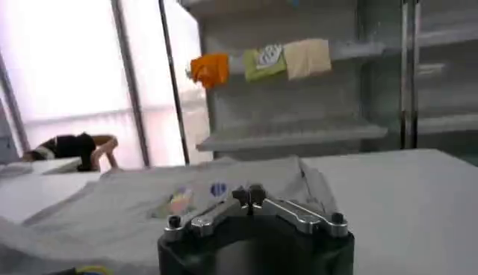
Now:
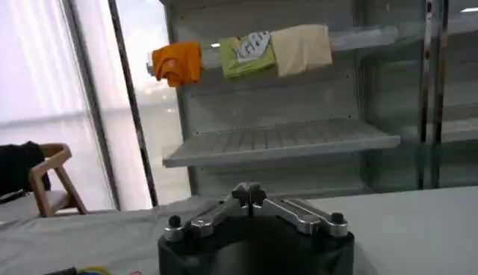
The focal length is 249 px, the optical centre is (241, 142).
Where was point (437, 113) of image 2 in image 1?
[413, 110]
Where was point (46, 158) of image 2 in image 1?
[97, 147]
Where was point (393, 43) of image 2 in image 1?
[382, 53]
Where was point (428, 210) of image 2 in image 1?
[368, 161]
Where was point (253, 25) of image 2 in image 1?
[271, 37]
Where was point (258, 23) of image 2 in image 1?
[275, 36]
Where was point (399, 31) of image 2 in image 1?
[385, 44]
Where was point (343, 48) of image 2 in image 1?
[341, 56]
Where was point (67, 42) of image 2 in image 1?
[116, 51]
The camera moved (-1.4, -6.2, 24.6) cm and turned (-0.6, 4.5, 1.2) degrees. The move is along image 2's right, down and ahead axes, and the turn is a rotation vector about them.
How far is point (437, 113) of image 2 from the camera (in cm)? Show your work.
Same point in image 1: (413, 110)
Lens distortion: small
Without the rotation = (413, 110) rotated by (0.6, -4.5, -1.2) degrees = (385, 106)
Parallax in x = 385 - 437 = -52 px
Pixels from centre = 385 - 241 = 144 px
Depth = (focal length × move right - pixels from centre × move ahead) / parallax = (249 × (-1.4) - 144 × 24.6) / (-52) = (-348.6 - 3542.4) / (-52) = -3891 / (-52) = 74.8 cm
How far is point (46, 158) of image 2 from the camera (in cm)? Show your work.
Same point in image 1: (97, 147)
Lens distortion: small
Without the rotation = (97, 147) rotated by (0.6, -4.5, -1.2) degrees = (70, 148)
Parallax in x = 70 - 46 = 24 px
Pixels from centre = 70 - 241 = -171 px
Depth = (focal length × move right - pixels from centre × move ahead) / parallax = (249 × (-1.4) - (-171) × 24.6) / 24 = (-348.6 - (-4206.6)) / 24 = 3858 / 24 = 160.8 cm
